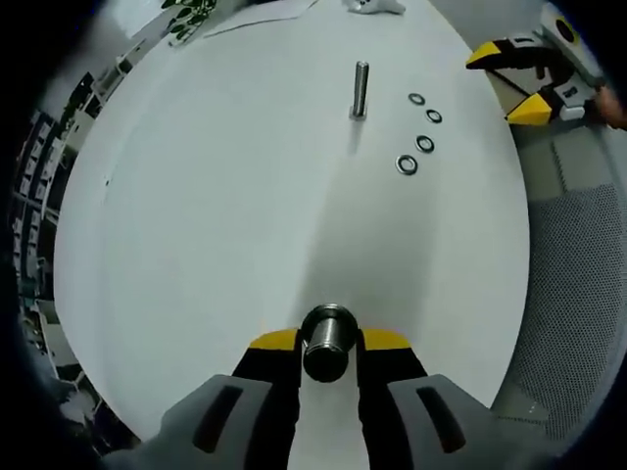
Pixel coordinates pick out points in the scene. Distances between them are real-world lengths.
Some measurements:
distance from point (297, 210) to point (168, 318): 6.5 inches
point (163, 160)/point (455, 280) farther from lens: point (163, 160)
point (297, 210) depth estimate: 6.2 inches
point (163, 160) distance from point (455, 280): 12.9 inches
est. distance point (392, 329) to point (169, 307): 7.8 inches
